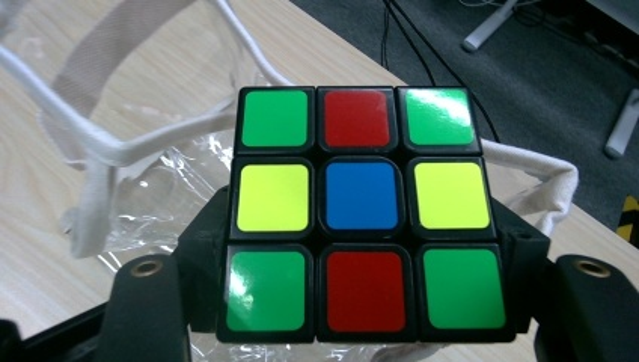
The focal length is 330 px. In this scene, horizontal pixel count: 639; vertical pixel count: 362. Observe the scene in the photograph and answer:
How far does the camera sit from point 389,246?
0.065m

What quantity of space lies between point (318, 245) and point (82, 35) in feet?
1.306

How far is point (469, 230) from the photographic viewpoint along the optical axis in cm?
6.6

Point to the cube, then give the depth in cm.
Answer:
[362,216], 6.7 cm

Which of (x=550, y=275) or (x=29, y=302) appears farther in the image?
(x=29, y=302)

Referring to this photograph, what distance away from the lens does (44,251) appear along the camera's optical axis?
9.69 inches

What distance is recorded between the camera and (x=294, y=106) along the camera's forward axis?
74 millimetres

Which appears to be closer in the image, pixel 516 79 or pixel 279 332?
pixel 279 332

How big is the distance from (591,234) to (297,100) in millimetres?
432

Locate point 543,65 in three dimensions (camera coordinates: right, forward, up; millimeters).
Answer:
(1044, 1512, 535)

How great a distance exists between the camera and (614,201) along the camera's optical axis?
1.253 meters

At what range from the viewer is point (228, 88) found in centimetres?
34.7

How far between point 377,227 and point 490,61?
165.7 centimetres

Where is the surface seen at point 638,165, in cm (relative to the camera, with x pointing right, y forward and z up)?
(132.6, 135.3, 6.4)

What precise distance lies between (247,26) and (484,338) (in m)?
0.413

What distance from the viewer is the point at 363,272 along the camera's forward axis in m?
0.063

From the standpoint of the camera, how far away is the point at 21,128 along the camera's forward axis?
0.282m

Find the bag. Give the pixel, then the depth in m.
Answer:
(151, 210), 0.274 m
